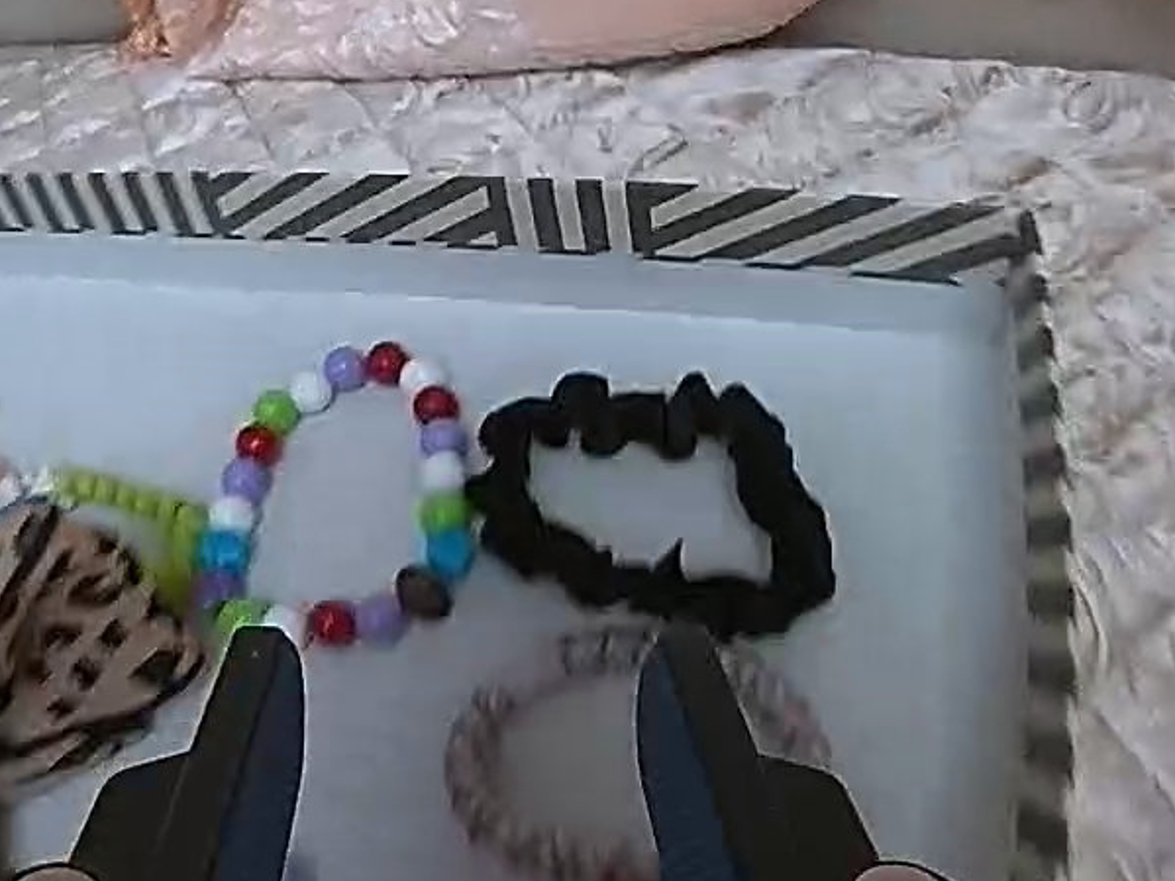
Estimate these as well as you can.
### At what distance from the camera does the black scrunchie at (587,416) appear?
23.8 cm.

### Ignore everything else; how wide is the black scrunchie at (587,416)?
7.0 cm.

